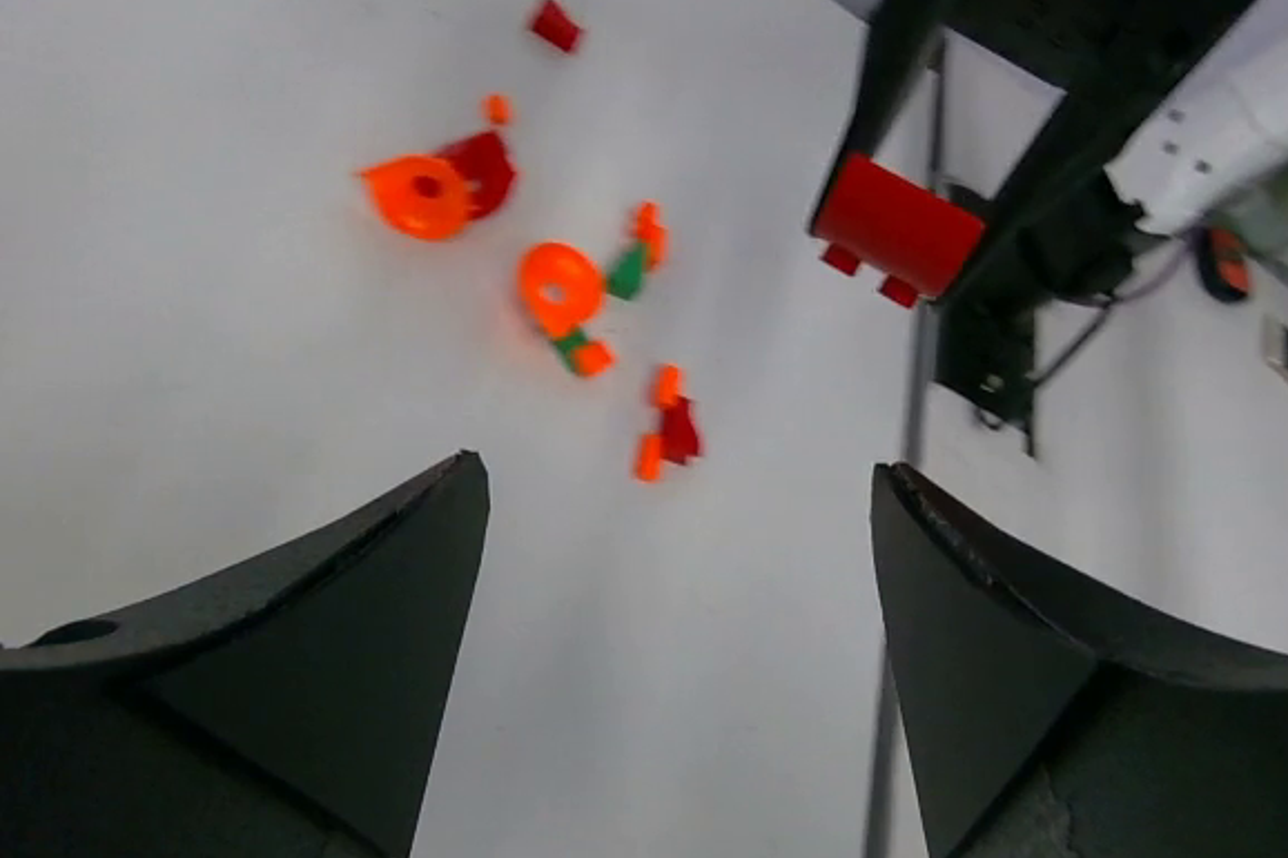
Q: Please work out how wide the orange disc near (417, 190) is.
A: 45 millimetres.
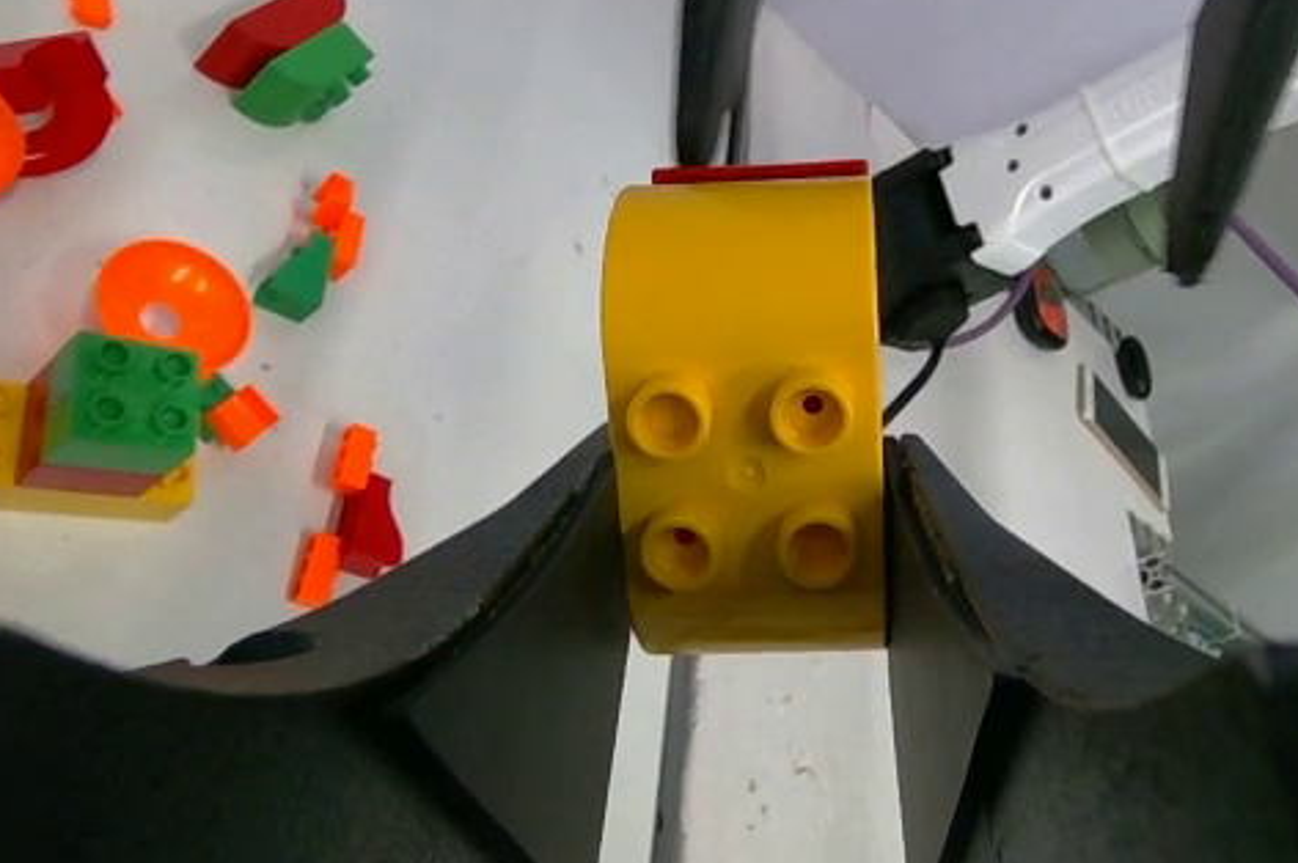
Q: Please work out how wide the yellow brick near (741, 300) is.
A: 31 millimetres.
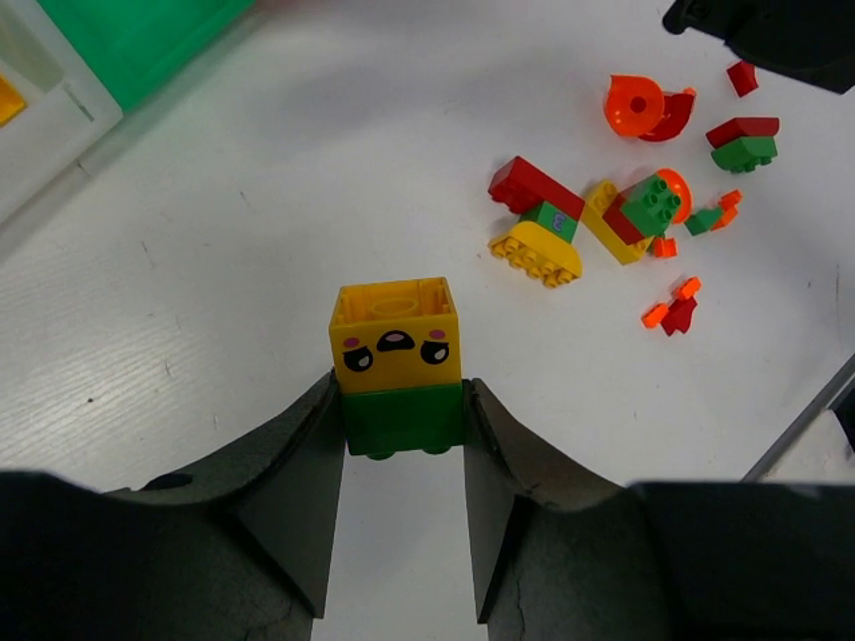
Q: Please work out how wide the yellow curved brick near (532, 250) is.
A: 36 millimetres.
